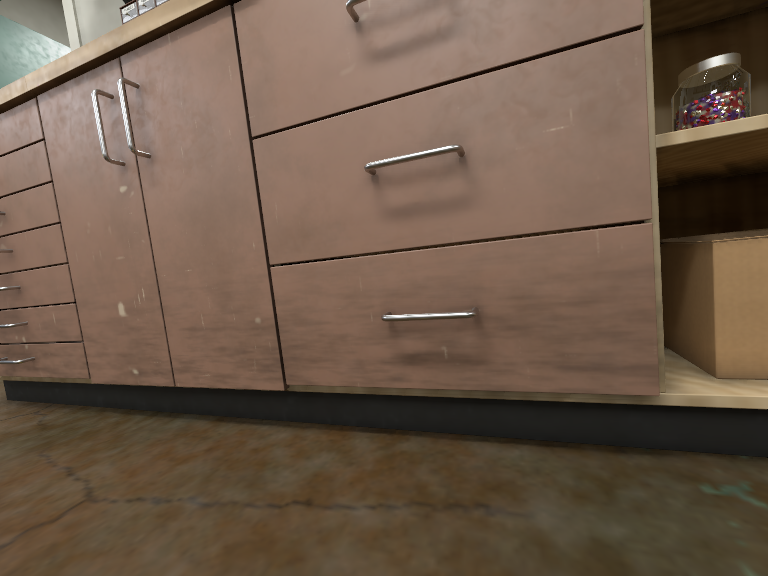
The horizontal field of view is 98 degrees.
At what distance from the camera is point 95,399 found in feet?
3.179

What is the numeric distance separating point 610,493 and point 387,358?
1.148 feet

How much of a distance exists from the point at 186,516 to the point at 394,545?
30.8 cm

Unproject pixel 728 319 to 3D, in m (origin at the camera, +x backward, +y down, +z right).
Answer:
(-0.470, 0.044, 0.484)

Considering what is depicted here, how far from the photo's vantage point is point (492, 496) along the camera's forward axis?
451mm

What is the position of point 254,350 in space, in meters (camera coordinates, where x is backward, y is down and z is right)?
(-0.665, 0.124, -0.257)

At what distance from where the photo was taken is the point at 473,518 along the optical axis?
0.418 m

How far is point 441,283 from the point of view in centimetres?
52.4

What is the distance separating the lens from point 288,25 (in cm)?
55.9

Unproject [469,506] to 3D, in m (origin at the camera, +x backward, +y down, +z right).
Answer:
(-0.438, 0.286, 0.112)

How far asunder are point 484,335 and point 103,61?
953 millimetres

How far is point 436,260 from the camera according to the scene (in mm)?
522

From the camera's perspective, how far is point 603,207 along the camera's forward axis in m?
0.440

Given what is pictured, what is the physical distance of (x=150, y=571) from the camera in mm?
393

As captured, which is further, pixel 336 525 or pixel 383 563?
pixel 336 525

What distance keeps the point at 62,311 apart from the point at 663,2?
159.0 cm

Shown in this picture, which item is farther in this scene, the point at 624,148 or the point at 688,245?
the point at 688,245

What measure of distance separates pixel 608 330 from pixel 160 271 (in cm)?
84.1

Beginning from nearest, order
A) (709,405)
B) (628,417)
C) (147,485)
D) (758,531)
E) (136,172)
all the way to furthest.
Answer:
(758,531), (709,405), (628,417), (147,485), (136,172)

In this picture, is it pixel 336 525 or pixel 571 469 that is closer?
pixel 336 525

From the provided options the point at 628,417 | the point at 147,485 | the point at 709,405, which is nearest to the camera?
the point at 709,405

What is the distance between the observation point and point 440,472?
20.17 inches

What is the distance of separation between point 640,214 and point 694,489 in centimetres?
35.6
